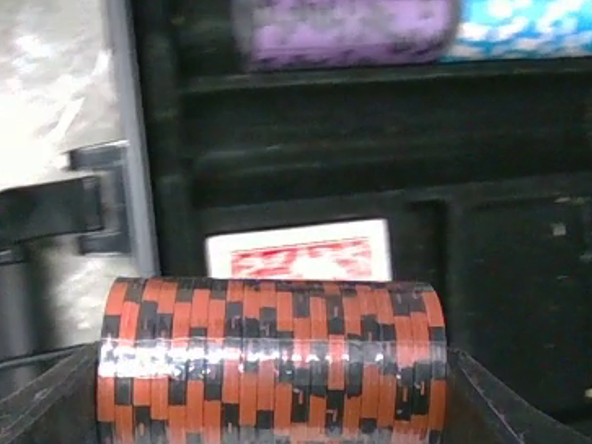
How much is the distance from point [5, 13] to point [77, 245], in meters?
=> I'd say 0.094 meters.
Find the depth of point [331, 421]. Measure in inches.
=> Roughly 5.1 inches from the viewpoint.
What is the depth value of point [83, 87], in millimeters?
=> That's 265 millimeters.
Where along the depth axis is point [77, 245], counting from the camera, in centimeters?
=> Its depth is about 22.7 centimeters.
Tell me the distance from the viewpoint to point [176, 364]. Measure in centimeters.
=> About 13.1 centimeters from the camera.
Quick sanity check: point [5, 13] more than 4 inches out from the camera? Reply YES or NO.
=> YES
